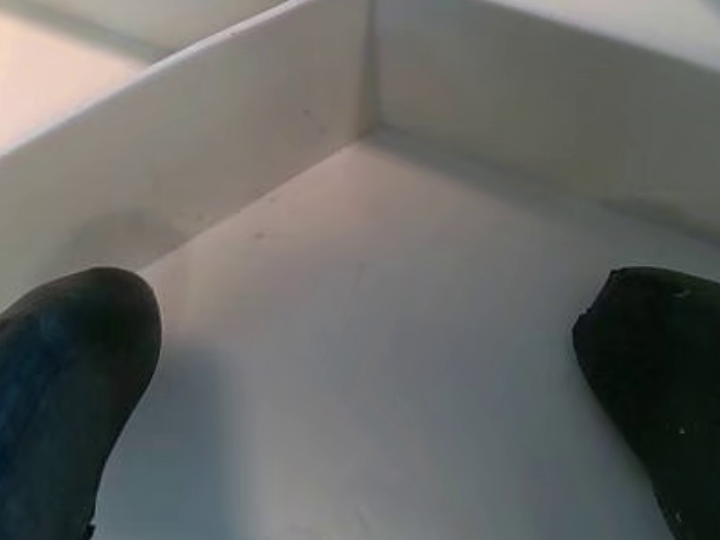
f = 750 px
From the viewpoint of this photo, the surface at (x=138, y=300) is 91 millimeters away.
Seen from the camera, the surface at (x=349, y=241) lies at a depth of 113 millimeters.
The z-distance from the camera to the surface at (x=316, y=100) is 106 millimeters.
